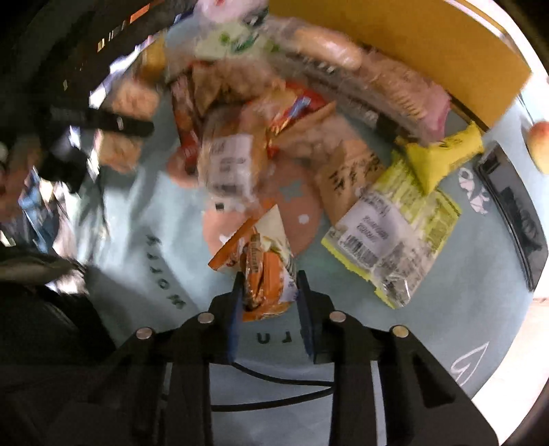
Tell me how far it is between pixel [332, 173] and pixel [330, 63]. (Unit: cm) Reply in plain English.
A straight line from pixel [332, 173] to pixel [330, 63] would be 10.4 cm long.

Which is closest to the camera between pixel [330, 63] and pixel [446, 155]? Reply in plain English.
Comparing how far pixel [330, 63] and pixel [446, 155] are from the camera, the nearer is pixel [446, 155].

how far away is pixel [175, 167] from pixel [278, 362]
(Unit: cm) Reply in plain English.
Pixel [278, 362] and pixel [175, 167] are 19.2 cm apart.

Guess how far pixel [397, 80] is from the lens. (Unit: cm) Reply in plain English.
The photo places pixel [397, 80] at a depth of 13.2 cm.

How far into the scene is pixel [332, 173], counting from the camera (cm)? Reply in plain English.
From the lens, pixel [332, 173] is about 13.2 cm away.

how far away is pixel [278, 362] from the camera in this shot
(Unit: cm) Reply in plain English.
The distance from the camera to pixel [278, 362] is 13.2 cm.

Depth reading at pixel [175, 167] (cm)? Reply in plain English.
From the viewpoint of this photo, pixel [175, 167] is 18.4 cm away.

